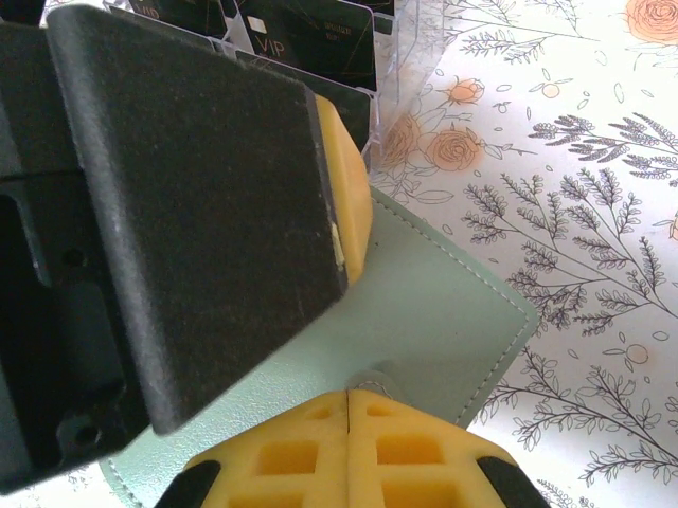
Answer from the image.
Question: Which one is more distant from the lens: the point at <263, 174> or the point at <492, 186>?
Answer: the point at <492, 186>

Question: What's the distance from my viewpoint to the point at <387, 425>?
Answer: 7.3 cm

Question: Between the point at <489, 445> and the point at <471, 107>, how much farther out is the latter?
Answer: 17.6 cm

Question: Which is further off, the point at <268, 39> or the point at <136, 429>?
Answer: the point at <268, 39>

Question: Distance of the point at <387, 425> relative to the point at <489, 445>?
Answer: 1.7 cm

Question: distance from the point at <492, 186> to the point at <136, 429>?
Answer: 21.0 cm

